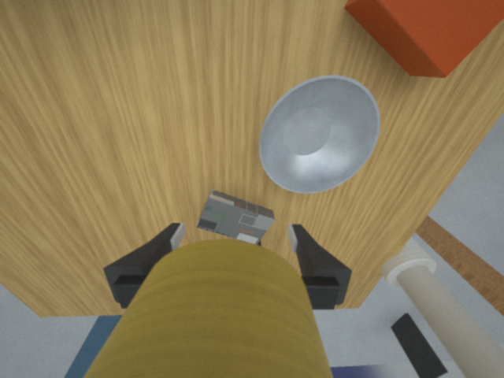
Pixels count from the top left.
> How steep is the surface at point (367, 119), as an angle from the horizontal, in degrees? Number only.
63
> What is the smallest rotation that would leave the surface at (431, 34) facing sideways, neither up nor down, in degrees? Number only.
90
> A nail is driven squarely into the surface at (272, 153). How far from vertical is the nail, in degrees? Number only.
49
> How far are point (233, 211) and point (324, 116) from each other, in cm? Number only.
15.6
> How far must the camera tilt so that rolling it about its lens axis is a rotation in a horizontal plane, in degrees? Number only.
33
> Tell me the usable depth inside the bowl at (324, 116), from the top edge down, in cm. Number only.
3.7
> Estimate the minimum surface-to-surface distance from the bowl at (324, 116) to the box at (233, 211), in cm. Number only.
6.1
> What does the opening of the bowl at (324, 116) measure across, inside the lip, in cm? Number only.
11.2
